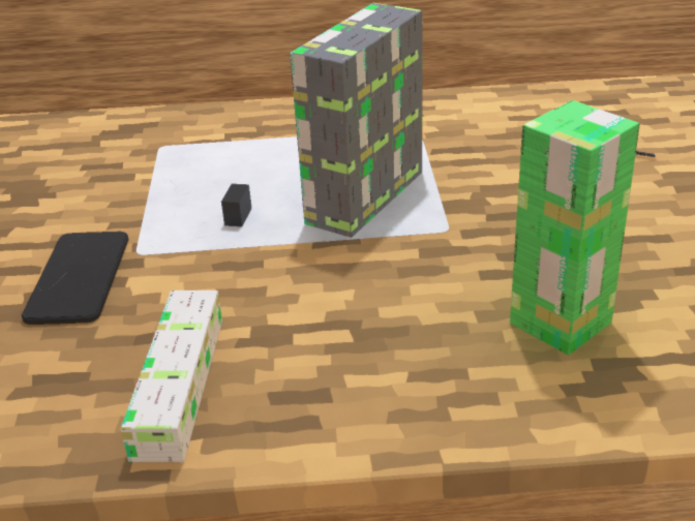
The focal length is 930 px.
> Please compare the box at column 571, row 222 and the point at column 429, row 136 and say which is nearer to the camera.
The box at column 571, row 222
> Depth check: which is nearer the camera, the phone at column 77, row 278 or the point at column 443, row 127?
The phone at column 77, row 278
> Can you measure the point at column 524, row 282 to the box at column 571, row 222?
90 mm
